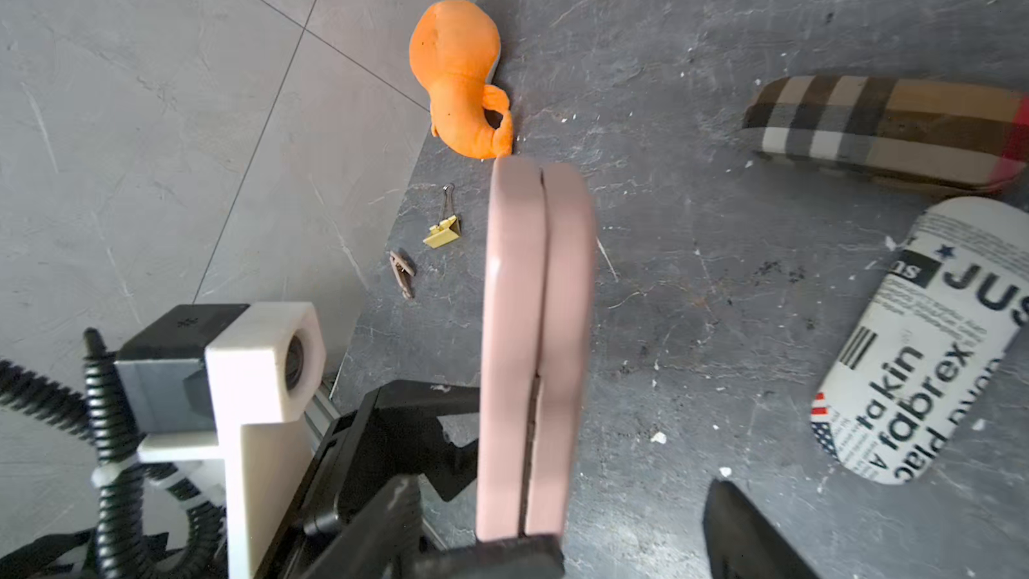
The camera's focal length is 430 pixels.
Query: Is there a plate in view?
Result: no
